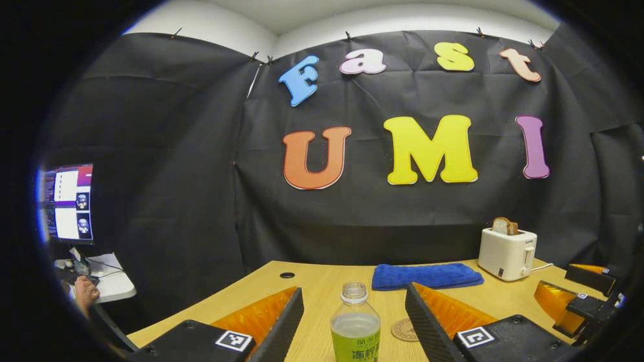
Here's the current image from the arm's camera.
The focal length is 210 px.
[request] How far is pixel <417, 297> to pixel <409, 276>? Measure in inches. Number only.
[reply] 18.4
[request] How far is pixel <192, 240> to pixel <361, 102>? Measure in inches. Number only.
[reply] 37.2
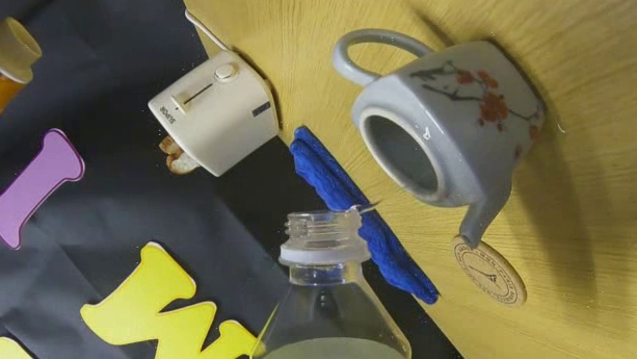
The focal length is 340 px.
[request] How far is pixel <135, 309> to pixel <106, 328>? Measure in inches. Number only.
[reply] 4.2
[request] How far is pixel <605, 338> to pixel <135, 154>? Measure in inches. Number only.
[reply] 30.3
